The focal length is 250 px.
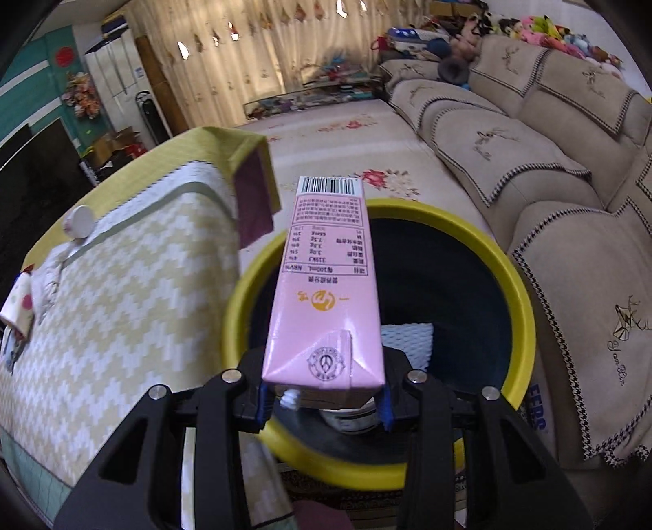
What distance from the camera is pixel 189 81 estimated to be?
1809 millimetres

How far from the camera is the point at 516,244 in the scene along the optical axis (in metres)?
0.57

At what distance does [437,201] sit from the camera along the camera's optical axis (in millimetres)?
904

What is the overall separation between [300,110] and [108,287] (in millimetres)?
2293

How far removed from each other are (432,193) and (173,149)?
3.092 ft

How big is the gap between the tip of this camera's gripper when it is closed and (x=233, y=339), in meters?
0.08

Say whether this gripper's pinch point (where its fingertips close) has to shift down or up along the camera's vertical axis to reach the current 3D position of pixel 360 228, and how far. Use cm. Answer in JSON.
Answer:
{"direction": "up", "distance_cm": 5.5}

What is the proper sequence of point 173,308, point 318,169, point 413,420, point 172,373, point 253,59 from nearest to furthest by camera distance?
point 413,420 < point 172,373 < point 173,308 < point 318,169 < point 253,59

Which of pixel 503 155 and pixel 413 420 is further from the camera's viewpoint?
pixel 503 155

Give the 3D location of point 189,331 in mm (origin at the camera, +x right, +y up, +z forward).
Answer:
(-82, -39, 134)

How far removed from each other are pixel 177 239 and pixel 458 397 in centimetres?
21.0

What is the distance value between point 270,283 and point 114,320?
0.460 feet

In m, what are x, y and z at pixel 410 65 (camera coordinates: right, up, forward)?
(0.635, 1.471, 1.299)

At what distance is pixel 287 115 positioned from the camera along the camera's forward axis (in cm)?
192.4

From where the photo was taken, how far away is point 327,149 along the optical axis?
4.332ft

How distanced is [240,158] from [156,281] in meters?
0.30

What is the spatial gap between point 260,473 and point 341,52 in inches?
113.68

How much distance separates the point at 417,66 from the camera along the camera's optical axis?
50.58 inches

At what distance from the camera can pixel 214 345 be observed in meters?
0.15

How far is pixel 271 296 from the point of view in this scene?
21.8 cm

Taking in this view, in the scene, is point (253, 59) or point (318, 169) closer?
point (318, 169)

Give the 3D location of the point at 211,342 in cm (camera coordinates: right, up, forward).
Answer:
(-7.4, -4.9, 14.8)

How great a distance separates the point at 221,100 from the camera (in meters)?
2.09

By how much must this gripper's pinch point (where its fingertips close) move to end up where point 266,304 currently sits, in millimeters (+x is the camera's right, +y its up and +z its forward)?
(-51, 4, 84)

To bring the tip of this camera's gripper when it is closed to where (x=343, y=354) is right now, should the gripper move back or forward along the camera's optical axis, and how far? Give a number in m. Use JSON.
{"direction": "back", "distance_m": 0.051}

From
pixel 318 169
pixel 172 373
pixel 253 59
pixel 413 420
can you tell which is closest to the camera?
pixel 413 420

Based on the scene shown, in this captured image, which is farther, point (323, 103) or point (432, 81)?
point (323, 103)
